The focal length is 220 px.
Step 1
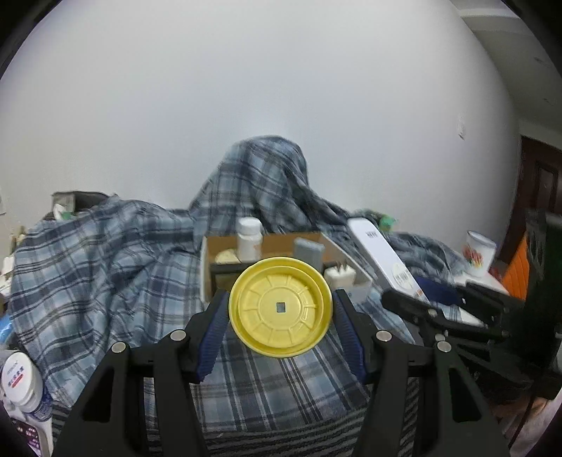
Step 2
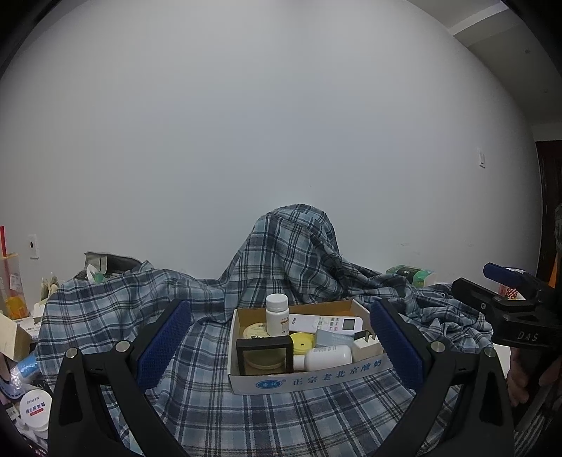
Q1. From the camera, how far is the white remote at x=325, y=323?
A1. 35.7 centimeters

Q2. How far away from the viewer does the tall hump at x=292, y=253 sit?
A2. 42.3 centimeters

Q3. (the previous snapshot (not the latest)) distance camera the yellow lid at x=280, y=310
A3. 11.3 centimeters

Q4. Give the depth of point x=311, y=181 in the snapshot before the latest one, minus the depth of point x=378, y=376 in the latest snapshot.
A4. 38.6 centimeters

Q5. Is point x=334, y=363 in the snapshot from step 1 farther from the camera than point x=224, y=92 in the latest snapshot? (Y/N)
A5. N

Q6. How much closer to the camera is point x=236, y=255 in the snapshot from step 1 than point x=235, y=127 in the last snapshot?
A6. 19.9 centimeters

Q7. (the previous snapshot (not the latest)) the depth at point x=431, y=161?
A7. 77.4 centimeters

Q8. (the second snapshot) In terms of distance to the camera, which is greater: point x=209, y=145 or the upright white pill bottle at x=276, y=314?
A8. point x=209, y=145

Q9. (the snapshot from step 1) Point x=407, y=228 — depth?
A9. 87.5 centimeters

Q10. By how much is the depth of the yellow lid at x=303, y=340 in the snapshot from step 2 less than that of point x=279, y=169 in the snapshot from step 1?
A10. 10.1 centimeters

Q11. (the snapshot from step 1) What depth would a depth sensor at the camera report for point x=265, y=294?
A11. 11.8 centimeters

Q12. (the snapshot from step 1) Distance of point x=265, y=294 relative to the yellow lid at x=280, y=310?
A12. 1.3 centimeters

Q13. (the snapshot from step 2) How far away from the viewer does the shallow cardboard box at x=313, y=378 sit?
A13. 22.3 centimeters

